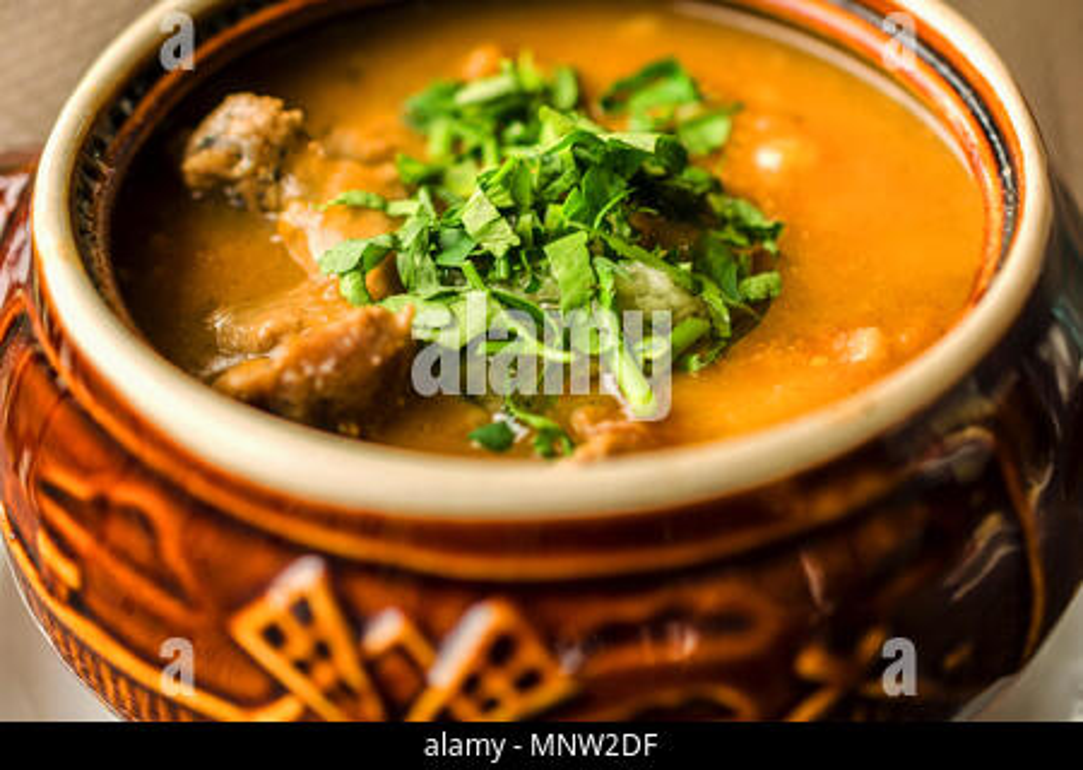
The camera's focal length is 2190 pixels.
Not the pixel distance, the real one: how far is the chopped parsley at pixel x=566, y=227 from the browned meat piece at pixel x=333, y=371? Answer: 36 mm
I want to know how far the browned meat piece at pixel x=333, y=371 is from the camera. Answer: 237 mm
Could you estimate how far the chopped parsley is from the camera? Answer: 255 mm
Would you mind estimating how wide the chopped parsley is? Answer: 53 mm
